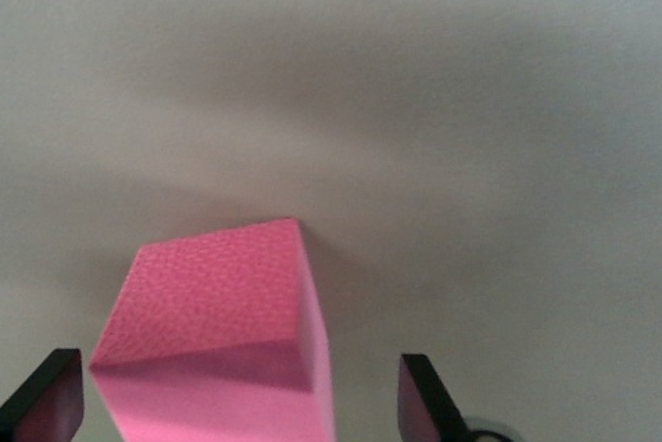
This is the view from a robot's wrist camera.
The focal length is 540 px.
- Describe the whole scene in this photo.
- A pink block with a textured top face sits on a plain, pale grey surface. Two dark gripper fingers reach in from the bottom of the view, one on each side of the block. Soft shadows fall across the surface.
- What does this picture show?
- It shows a close-up of a pink block on a plain greyish surface, between the two dark fingers of a gripper.
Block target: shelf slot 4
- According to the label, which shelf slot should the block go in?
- The block should go in shelf slot 4.
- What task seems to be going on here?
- Picking up a block
